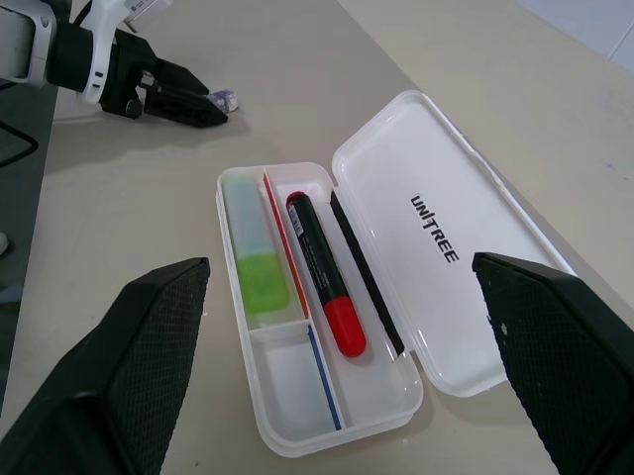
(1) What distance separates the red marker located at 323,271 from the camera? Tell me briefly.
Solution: The estimated depth of the red marker located at 323,271 from the camera is 24.5 centimetres.
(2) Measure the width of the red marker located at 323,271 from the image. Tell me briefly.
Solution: Edge to edge, the red marker located at 323,271 spans 1.7 centimetres.
